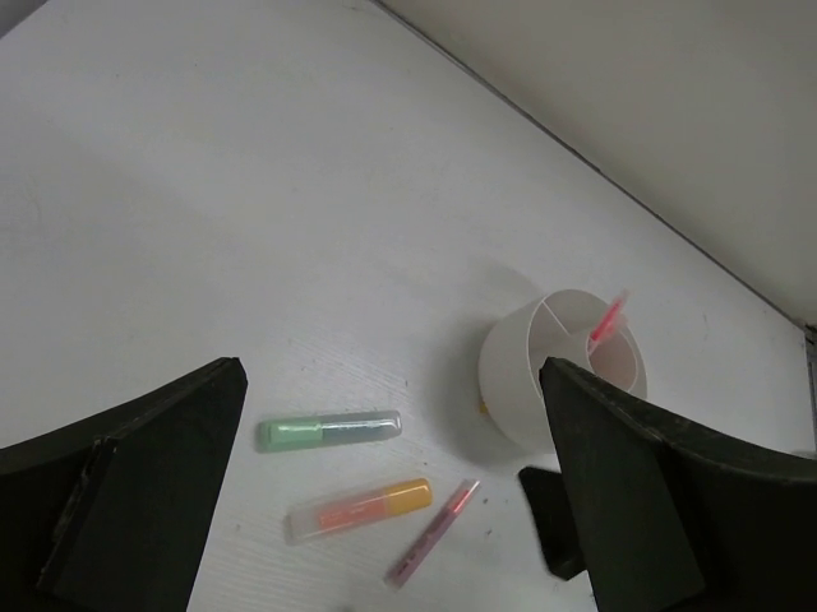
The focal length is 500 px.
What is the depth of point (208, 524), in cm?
12.5
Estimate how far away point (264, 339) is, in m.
0.409
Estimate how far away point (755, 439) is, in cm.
68.9
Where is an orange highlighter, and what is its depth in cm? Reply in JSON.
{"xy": [329, 517], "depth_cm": 37.8}
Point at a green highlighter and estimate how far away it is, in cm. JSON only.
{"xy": [329, 430], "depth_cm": 39.7}
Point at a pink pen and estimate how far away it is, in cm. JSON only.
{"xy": [401, 573], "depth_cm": 39.8}
